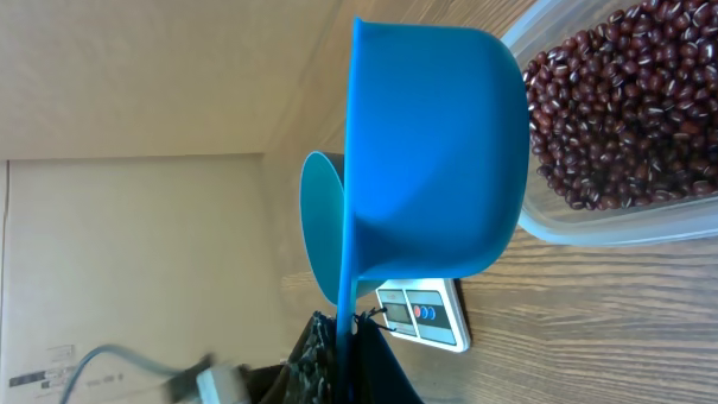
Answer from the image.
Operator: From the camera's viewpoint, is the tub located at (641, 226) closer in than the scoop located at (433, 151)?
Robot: no
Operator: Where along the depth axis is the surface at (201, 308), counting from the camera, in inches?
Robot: Roughly 42 inches.
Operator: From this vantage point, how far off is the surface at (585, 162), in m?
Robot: It's roughly 0.20 meters from the lens.
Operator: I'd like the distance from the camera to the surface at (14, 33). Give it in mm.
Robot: Estimated at 503 millimeters.
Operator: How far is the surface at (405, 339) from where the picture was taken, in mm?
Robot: Roughly 490 millimeters.
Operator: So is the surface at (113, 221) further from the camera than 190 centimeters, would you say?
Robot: no
